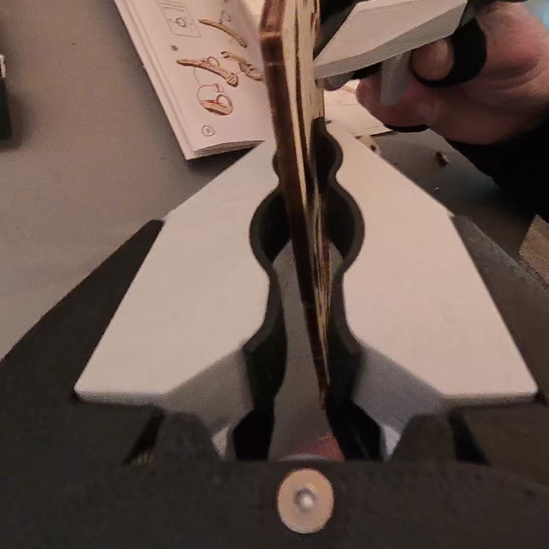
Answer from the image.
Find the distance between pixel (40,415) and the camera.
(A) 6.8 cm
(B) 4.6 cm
A
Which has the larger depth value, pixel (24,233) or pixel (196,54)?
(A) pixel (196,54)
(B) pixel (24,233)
A
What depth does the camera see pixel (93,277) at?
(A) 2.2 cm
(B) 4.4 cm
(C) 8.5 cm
C
